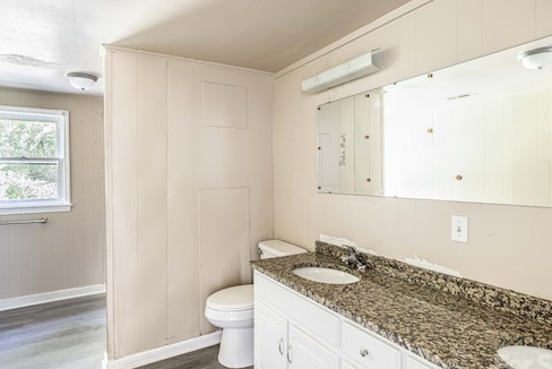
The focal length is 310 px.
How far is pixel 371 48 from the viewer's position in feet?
6.29

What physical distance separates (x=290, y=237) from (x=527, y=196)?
1662mm

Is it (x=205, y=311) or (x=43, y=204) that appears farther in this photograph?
(x=43, y=204)

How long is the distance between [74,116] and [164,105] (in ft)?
5.76

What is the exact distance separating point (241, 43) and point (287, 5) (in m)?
0.57

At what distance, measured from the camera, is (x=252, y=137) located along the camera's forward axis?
2.73 m

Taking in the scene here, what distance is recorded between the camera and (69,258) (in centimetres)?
337

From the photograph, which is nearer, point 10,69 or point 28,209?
point 10,69

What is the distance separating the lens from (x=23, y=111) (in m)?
3.06

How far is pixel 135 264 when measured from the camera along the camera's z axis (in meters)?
2.23

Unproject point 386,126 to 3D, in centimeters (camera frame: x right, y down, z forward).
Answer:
(63, -34, 188)

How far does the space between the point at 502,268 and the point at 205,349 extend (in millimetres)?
2105

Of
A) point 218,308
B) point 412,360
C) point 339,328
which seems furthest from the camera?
point 218,308

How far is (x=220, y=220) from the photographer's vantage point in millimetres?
2586

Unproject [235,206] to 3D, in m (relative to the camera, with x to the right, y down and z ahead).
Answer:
(-0.35, 0.19, 2.66)

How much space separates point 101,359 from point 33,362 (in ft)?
1.61

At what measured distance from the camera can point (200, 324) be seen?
2519mm

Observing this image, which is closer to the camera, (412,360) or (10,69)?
(412,360)

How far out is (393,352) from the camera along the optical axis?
1162 mm

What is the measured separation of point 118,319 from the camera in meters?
2.17

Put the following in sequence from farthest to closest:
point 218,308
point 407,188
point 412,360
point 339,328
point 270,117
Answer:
point 270,117
point 218,308
point 407,188
point 339,328
point 412,360

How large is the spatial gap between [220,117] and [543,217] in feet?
6.81

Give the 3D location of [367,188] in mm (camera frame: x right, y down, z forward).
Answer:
(555, 23, 1998)
